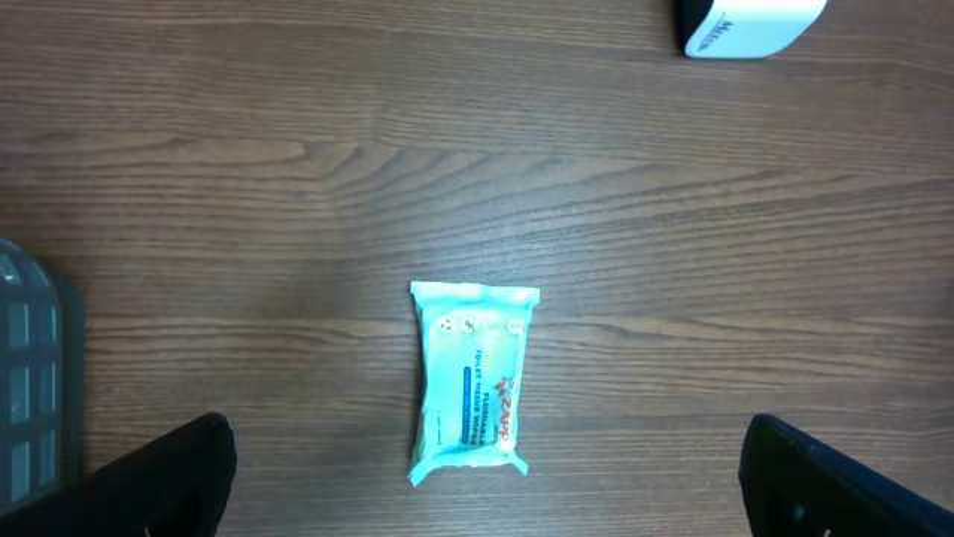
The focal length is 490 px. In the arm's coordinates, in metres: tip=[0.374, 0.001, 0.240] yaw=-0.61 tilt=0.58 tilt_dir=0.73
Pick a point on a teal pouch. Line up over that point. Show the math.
Teal pouch: pixel (471, 315)
Spot straight below the gripper: (425, 358)
Gap right in the image ~ 0.030 m
Gap up in the image ~ 0.028 m
Image right, in the arm's axes = (cos(yaw), sin(yaw)) = (cos(-0.61), sin(-0.61)) = (0.820, -0.573)
Image up, in the arm's axes = (-sin(yaw), cos(yaw)) = (0.573, 0.820)
Move = gap right * image right + gap up * image up = 0.030 * (0.820, -0.573) + 0.028 * (0.573, 0.820) = (0.041, 0.006) m
Goal = tip + move = (0.374, 0.001) + (0.041, 0.006) = (0.415, 0.007) m
Distance to move = sqrt(0.041**2 + 0.006**2) = 0.041 m
Already lined up (within 0.02 m)? 0.041 >= 0.02, so no
